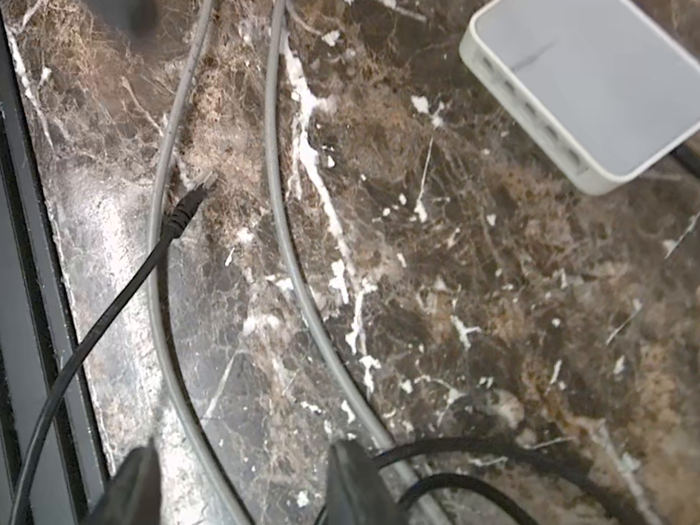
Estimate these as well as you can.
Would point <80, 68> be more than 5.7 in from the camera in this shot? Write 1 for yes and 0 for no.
1

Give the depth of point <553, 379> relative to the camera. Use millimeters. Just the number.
262

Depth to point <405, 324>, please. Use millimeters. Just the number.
261

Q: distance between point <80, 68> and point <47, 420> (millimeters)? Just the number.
191

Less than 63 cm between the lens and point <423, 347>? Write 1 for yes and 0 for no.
1

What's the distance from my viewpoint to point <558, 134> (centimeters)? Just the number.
26

